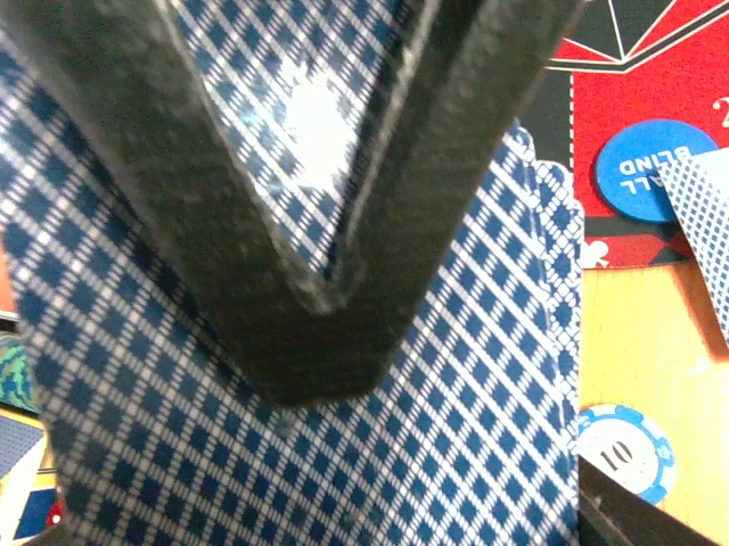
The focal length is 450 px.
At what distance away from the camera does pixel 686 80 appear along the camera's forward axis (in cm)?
20.3

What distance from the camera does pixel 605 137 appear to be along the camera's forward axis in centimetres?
20.8

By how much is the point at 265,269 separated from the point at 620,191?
20.0 centimetres

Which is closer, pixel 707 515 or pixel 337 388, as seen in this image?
pixel 337 388

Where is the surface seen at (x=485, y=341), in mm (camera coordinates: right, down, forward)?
(16, 9, 57)

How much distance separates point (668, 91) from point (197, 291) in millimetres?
241

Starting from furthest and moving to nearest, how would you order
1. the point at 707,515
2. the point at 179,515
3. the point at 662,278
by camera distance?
1. the point at 662,278
2. the point at 707,515
3. the point at 179,515

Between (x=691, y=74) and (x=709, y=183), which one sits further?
(x=691, y=74)

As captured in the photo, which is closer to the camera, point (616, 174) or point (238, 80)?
point (238, 80)

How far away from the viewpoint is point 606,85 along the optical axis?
0.214 metres

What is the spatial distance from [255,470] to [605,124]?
223mm

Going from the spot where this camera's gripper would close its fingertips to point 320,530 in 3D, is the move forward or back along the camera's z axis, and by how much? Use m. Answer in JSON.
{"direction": "back", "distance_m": 0.039}

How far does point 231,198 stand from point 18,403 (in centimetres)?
27.8

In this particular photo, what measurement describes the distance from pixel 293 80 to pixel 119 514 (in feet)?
0.180

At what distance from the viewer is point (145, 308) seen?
0.051 metres

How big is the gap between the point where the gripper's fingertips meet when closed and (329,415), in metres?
0.043

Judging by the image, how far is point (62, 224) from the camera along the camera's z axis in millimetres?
47

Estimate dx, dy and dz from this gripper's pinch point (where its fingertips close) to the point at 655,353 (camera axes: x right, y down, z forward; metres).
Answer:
(0.120, -0.002, 0.087)

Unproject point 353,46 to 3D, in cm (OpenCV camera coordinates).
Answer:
(-0.1, -2.8, 5.5)

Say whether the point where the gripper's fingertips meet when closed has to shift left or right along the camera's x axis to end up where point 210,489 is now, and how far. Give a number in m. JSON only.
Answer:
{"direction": "left", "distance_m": 0.019}

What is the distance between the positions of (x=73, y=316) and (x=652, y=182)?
0.219 meters

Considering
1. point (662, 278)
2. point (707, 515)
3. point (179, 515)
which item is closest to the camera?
point (179, 515)

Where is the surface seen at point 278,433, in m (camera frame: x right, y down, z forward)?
(-0.010, 0.020, 0.055)

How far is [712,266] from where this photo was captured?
176mm

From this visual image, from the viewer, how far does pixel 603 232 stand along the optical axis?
19.8 centimetres

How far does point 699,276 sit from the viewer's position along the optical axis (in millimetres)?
183

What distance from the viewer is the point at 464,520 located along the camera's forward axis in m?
0.058
